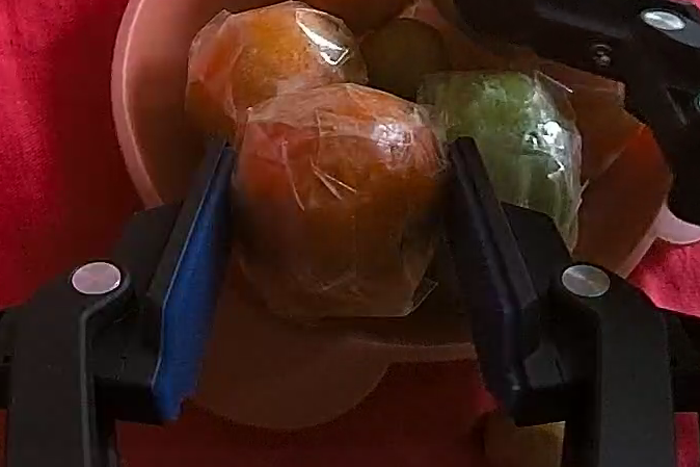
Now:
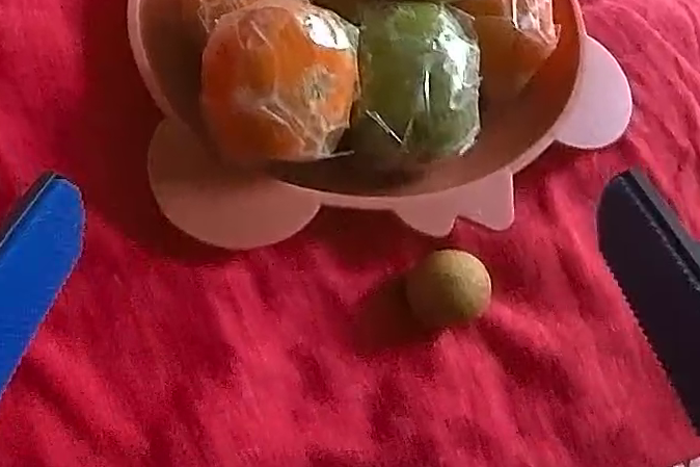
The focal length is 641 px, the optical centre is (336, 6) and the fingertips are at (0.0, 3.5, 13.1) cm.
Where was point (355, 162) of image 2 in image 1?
[433, 297]
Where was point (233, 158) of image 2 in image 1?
[281, 312]
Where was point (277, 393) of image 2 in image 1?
out of view
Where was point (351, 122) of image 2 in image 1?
[431, 250]
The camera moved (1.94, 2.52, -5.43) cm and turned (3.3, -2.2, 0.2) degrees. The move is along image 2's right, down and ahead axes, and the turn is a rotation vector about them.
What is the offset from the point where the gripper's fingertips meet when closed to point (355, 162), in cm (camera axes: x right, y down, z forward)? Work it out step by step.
Same point in image 1: (433, 297)
Lens distortion: too large to triangulate
Depth ≈ 17.6 cm
Right of the camera = (x − centre x) × depth ÷ focal length = (355 − 336) × 17.6 ÷ 641 = 0.5 cm
Down from the camera = (y − centre y) × depth ÷ focal length = (162 − 6) × 17.6 ÷ 641 = 4.3 cm
From the fingertips = (right, down, depth) − fingertips = (0.5, 4.3, 17.6) − (0.0, 3.5, 13.1) = (0.5, 0.8, 4.5) cm
If I closed now, would that point be between the fingertips? no
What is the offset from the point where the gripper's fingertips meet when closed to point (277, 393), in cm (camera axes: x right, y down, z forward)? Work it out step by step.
Same point in image 1: out of view, so can't triangulate
Depth ≈ 14.0 cm
Right of the camera ≈ -1.5 cm
Down from the camera ≈ 9.8 cm
From the fingertips = (right, down, depth) − fingertips = (-1.5, 9.8, 14.0) − (0.0, 3.5, 13.1) = (-1.5, 6.3, 0.9) cm
If I closed now, would that point be between the fingertips? no
